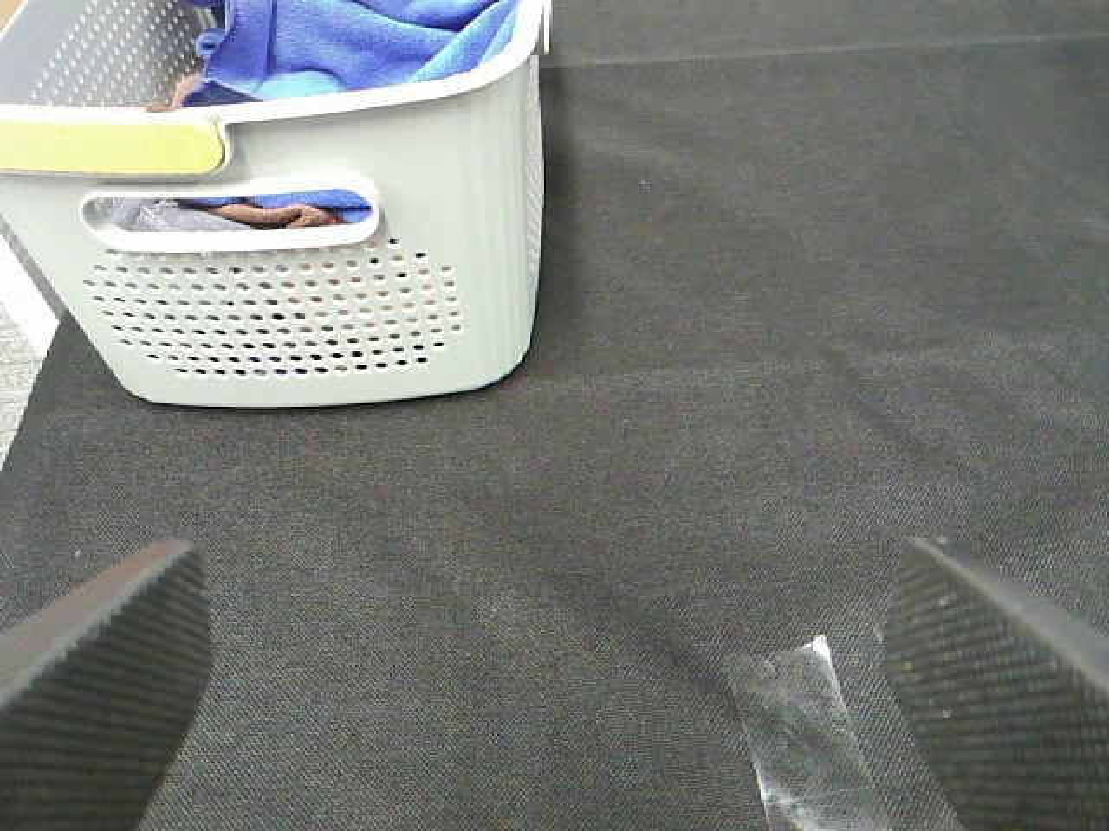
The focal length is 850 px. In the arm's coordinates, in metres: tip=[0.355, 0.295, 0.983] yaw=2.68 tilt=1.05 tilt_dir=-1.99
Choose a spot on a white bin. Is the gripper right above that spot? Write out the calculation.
White bin: pixel (409, 303)
Going straight down, the gripper lands: below the image
Gap right in the image ~ -0.076 m
Gap up in the image ~ 0.238 m
Image right, in the arm's axes = (cos(yaw), sin(yaw)) = (cos(2.68), sin(2.68)) = (-0.895, 0.445)
Image up, in the arm's axes = (-sin(yaw), cos(yaw)) = (-0.445, -0.895)
Move = gap right * image right + gap up * image up = -0.076 * (-0.895, 0.445) + 0.238 * (-0.445, -0.895) = (-0.038, -0.247) m
Goal = tip + move = (0.355, 0.295) + (-0.038, -0.247) = (0.317, 0.048) m
Distance to move = sqrt((-0.038)**2 + (-0.247)**2) = 0.250 m
Lined up (within 0.02 m)? 0.250 >= 0.02, so no
